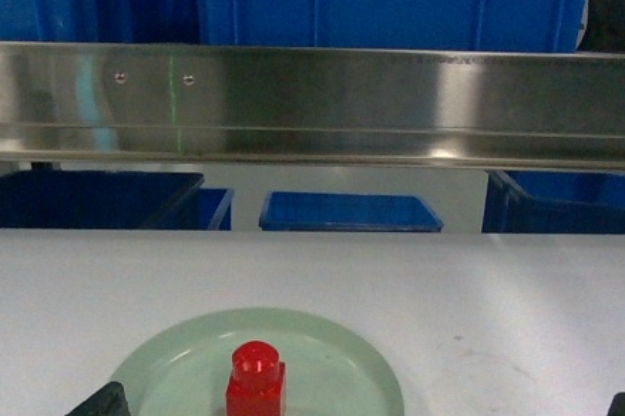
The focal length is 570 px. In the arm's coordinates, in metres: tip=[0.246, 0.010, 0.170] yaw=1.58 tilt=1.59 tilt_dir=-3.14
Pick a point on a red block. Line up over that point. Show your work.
Red block: at (258, 392)
Where the gripper would land: below the image
Offset right in the image ≈ -0.036 m
Offset up in the image ≈ 0.167 m
Image right, in the arm's axes = (cos(yaw), sin(yaw)) = (cos(1.58), sin(1.58)) = (-0.009, 1.000)
Image up, in the arm's axes = (-sin(yaw), cos(yaw)) = (-1.000, -0.009)
Move = offset right × image right + offset up × image up = -0.036 × (-0.009, 1.000) + 0.167 × (-1.000, -0.009) = (-0.167, -0.038) m
New position = tip + move = (0.246, 0.010) + (-0.167, -0.038) = (0.079, -0.028) m
Distance to move = √((-0.167)² + (-0.038)²) = 0.171 m
Already lined up (within 0.02 m)? 0.171 ≥ 0.02, so no
